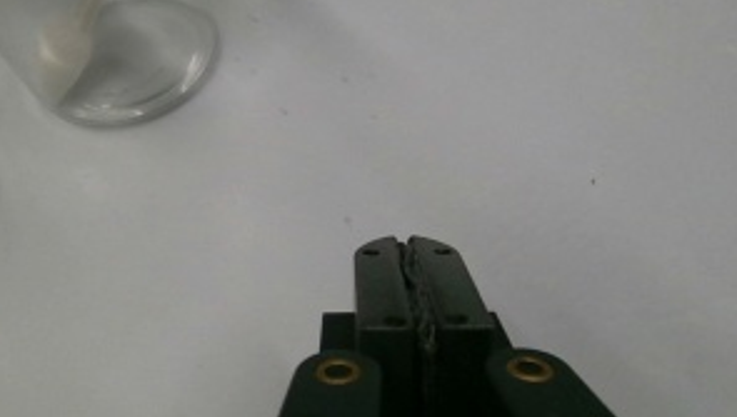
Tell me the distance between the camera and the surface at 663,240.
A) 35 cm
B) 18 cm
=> B
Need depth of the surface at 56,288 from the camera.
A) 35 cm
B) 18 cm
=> B
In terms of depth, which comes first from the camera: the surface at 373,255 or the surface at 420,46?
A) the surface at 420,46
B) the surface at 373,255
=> B
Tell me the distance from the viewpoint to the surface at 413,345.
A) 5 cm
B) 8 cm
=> B
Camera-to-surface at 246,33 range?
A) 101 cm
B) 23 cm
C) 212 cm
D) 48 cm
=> B
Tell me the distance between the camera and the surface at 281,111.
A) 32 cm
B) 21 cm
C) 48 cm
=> B
